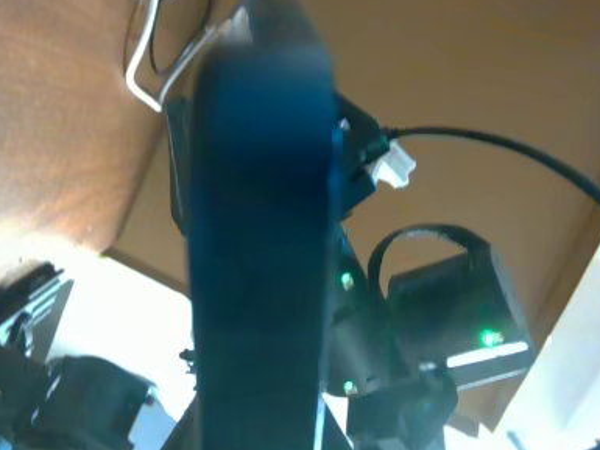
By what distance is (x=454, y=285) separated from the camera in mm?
279

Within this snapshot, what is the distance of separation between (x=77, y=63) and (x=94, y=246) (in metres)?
0.397

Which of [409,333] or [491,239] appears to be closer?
[409,333]

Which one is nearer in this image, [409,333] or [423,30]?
[409,333]

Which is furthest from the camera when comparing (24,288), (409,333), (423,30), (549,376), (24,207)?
(549,376)

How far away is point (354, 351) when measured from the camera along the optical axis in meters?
0.299

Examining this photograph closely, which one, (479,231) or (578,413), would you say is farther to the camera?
(578,413)

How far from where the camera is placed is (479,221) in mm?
894

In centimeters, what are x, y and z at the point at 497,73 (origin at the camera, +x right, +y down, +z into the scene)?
(33.1, -25.4, 86.0)

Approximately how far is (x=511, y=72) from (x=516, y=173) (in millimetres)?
170

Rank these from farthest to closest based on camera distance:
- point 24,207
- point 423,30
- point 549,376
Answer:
point 549,376 → point 423,30 → point 24,207

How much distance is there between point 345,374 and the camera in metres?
0.306

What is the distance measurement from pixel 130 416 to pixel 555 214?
77.1cm

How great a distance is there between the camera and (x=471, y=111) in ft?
2.843

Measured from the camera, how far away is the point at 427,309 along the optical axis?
286 mm

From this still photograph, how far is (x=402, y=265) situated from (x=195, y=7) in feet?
1.786

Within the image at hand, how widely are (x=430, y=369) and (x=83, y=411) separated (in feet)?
0.897

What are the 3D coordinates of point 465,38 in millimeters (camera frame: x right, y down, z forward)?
(276, -314, 856)

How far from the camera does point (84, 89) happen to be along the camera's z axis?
1.519 ft

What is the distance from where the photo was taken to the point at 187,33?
74.1 cm

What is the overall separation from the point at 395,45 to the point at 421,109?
0.384ft

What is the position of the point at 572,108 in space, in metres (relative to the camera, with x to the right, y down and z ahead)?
(0.456, -0.196, 0.867)

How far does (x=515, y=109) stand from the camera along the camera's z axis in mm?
866
